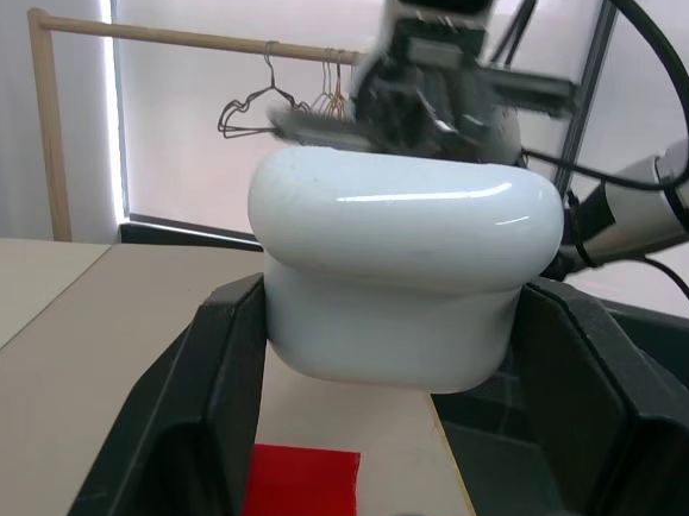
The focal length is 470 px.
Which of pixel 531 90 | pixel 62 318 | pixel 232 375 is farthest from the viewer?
pixel 62 318

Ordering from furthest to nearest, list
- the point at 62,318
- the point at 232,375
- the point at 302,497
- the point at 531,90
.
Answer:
the point at 62,318
the point at 302,497
the point at 531,90
the point at 232,375

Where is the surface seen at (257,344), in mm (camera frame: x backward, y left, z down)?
(-93, 17, 17)

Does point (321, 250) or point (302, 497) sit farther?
point (302, 497)

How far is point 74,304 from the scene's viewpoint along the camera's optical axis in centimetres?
51.0

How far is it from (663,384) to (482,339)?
3.2 cm

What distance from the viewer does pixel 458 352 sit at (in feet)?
0.299

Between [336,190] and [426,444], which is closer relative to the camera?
[336,190]

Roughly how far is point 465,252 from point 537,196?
0.61 inches

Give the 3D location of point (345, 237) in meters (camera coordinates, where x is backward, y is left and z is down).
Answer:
(-0.076, 0.000, -0.003)

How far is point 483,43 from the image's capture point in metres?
0.186

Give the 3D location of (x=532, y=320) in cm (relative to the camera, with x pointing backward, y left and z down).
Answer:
(-8.9, -3.6, 1.2)

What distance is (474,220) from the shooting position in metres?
0.075

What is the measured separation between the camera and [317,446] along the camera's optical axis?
333mm

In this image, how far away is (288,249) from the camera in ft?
0.260

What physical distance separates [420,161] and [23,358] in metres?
0.457

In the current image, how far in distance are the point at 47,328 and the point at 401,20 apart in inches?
17.77

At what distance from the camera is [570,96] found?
0.173 metres

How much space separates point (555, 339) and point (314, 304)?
1.67 inches

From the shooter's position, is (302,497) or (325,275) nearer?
(325,275)

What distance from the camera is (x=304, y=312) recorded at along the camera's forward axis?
0.295 ft

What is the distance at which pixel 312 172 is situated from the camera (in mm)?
79

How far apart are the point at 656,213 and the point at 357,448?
0.874 ft
